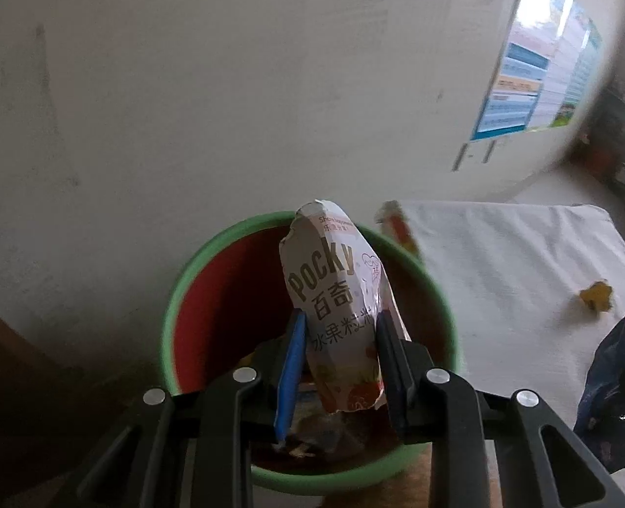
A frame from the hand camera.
(1) Compute the norm of the vector from pixel x=344, y=319 to the green bin located at x=180, y=288. Measure in cm. Round it.
Solution: 17 cm
(2) Locate the Pocky wrapper and estimate the distance from the camera (cm).
Solution: x=336, y=302, 12 cm
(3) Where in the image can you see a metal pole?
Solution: I don't see the metal pole anywhere in the frame.
(4) The pale wall located at x=243, y=62 from pixel x=248, y=37, distance? Measure in cm. Round it.
Solution: 3 cm
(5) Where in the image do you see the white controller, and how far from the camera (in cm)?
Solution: The camera can't see the white controller from here.
